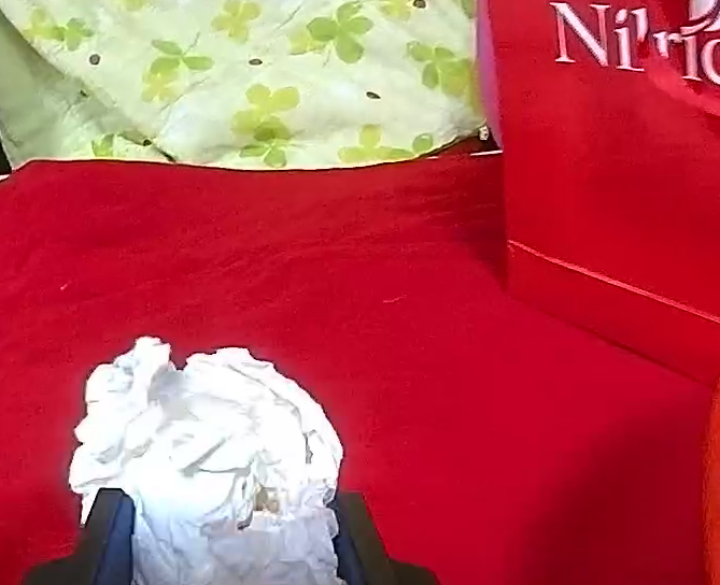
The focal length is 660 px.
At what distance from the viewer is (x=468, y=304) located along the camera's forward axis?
447mm

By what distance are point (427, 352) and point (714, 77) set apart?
238 millimetres

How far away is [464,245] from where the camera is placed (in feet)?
1.71

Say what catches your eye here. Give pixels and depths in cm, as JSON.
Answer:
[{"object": "crumpled white tissue wad", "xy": [223, 499], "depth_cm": 10.1}]

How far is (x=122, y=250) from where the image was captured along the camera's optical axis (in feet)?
2.22

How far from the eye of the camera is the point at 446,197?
0.64 m

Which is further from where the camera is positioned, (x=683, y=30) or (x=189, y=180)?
(x=189, y=180)

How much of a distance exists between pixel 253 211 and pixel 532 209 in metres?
0.38

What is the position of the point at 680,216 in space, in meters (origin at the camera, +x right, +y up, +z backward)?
(0.168, 0.040, -0.314)

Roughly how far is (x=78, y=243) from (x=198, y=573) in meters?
0.67

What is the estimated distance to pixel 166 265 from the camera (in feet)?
2.05

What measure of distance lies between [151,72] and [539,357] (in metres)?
0.75

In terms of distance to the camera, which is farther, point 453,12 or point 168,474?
point 453,12

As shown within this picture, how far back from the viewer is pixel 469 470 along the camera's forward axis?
12.71 inches

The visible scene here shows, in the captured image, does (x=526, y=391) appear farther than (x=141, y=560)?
Yes

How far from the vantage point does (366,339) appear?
43.9 cm

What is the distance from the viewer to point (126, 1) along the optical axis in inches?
37.18

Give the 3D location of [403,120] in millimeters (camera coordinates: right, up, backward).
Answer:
(63, 229, -870)
